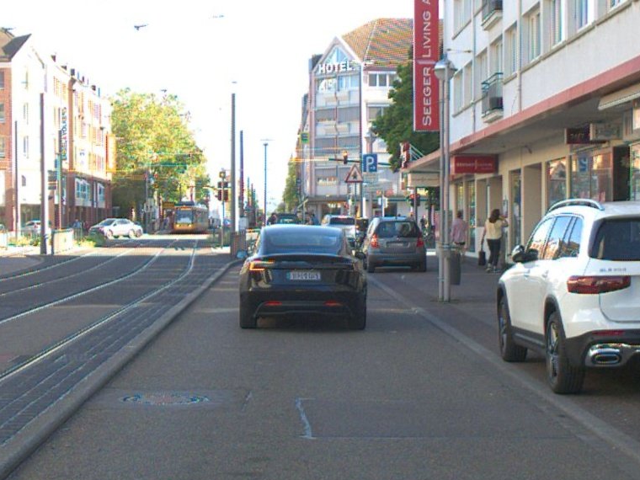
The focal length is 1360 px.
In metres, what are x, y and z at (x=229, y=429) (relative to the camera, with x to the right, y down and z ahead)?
(-0.66, 1.32, 9.95)

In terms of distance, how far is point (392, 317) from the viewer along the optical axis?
2170 centimetres

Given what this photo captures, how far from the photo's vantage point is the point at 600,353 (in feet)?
38.0

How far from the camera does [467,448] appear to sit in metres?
9.20

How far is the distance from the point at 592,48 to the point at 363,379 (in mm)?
17461

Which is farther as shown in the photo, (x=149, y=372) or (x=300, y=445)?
(x=149, y=372)

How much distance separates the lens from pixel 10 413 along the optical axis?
10006 millimetres

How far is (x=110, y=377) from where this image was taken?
1277 cm

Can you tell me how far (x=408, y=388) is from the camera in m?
12.5

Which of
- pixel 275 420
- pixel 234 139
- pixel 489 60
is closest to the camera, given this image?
pixel 275 420

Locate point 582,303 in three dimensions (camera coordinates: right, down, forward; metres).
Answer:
(2.25, 0.52, 11.72)

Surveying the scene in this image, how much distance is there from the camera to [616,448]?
9.36m

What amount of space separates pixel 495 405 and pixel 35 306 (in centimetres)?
1328

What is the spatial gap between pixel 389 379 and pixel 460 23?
1594 inches

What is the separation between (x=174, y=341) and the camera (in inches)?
673

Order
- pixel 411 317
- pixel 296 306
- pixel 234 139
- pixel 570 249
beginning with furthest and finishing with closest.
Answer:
pixel 234 139, pixel 411 317, pixel 296 306, pixel 570 249

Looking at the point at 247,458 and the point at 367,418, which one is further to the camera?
the point at 367,418

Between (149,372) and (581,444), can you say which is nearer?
(581,444)

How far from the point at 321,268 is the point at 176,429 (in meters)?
8.93

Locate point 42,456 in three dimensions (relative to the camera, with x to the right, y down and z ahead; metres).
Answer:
(-1.77, 1.32, 8.69)

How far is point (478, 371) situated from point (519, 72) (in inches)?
969

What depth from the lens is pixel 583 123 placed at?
29569 millimetres

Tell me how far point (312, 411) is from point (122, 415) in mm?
1538
